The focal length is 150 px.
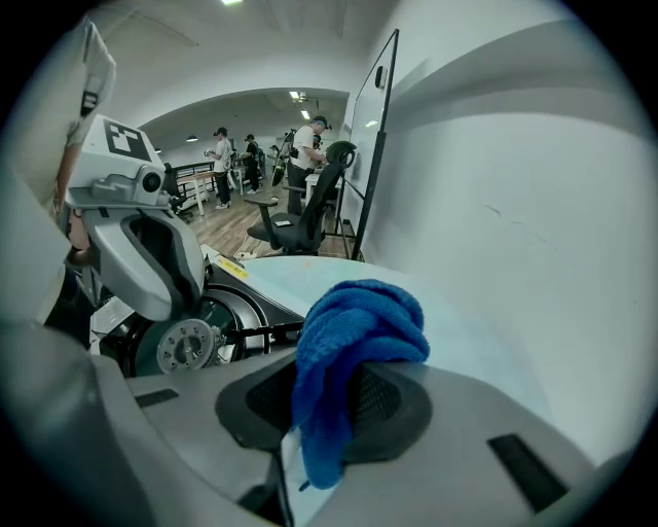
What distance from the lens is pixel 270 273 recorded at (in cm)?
34.6

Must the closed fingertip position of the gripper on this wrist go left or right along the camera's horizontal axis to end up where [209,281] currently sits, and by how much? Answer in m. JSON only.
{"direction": "left", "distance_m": 0.166}

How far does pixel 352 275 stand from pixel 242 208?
11.073 feet

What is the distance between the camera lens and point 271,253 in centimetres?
170.3

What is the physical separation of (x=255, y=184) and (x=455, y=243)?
4.908 meters

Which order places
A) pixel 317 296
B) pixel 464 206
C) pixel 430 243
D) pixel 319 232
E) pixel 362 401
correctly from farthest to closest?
1. pixel 319 232
2. pixel 430 243
3. pixel 464 206
4. pixel 317 296
5. pixel 362 401

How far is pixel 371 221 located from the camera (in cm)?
152.0

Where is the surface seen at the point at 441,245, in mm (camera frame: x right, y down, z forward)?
(488, -98, 586)

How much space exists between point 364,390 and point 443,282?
66.3 centimetres

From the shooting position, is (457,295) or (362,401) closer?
(362,401)

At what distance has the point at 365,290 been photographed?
0.095 metres

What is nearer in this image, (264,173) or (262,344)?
(262,344)

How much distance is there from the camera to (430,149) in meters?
0.613

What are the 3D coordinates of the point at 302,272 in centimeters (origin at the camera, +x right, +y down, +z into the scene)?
(-6.3, 1.0, 36.4)

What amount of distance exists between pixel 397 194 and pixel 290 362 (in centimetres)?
120.8

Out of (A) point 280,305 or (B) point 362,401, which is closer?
(B) point 362,401

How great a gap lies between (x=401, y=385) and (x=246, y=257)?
1814 mm

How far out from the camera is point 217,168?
8.293 ft

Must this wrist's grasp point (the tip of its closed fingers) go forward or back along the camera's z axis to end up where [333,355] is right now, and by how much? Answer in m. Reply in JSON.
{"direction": "back", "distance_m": 0.032}

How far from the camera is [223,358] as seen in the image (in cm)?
11.8

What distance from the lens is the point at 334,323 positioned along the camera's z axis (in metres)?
0.083

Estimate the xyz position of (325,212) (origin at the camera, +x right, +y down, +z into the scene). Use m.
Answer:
(-0.030, -0.427, 1.154)

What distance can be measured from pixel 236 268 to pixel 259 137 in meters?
5.681

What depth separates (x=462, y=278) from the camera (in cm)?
46.3

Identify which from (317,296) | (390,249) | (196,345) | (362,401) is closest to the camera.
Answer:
(362,401)

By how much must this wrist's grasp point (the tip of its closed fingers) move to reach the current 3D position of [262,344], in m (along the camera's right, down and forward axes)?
(-0.058, 0.021, 0.029)

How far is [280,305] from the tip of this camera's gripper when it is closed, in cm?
8.7
